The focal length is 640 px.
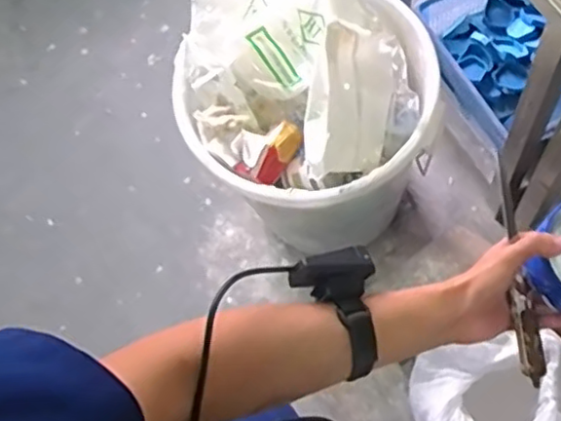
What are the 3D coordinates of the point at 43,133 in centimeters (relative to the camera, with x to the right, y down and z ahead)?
(-62.4, -21.5, 186.1)

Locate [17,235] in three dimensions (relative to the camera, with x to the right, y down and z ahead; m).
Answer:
(-0.652, 0.058, 1.775)

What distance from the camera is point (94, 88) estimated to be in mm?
1870

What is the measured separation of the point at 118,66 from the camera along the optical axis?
1.88 m

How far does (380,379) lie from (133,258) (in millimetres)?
714

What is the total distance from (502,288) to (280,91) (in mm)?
732

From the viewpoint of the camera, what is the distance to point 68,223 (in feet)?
5.80

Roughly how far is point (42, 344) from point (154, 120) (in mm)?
1466

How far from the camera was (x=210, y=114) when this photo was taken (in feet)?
3.99

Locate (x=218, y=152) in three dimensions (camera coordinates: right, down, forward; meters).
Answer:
(-0.106, -0.108, 1.205)

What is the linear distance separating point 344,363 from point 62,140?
4.916 ft

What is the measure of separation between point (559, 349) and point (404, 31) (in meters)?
0.67

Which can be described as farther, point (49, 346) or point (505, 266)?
point (505, 266)

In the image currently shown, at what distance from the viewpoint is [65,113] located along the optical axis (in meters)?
1.87

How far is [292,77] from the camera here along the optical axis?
1.19m

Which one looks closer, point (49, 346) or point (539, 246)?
point (49, 346)

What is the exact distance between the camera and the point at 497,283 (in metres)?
0.54

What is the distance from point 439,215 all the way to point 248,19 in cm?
75.8

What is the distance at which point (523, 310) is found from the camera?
583 millimetres

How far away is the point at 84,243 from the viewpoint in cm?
173.9
